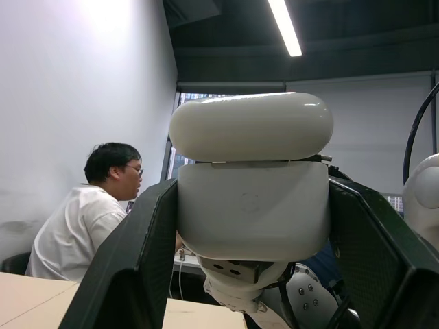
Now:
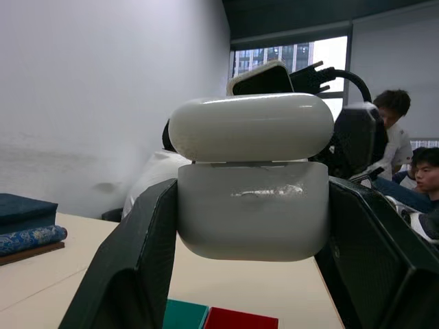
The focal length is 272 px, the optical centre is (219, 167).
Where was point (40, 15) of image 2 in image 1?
out of view
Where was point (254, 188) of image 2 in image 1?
moved
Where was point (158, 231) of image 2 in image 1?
on the gripper
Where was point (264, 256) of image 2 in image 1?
on the gripper
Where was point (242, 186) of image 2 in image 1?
moved
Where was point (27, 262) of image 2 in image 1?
out of view
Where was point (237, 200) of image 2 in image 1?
moved
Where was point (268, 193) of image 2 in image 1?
moved
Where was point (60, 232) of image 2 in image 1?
out of view
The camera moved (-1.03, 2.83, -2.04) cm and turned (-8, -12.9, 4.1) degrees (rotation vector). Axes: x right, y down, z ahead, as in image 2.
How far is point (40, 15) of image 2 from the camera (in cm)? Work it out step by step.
Same point in image 1: out of view, so can't triangulate
Depth by eye ≈ 87.6 cm
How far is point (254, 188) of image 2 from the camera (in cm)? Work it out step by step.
Same point in image 1: it moved, so can't triangulate
Depth by eye ≈ 8.7 cm
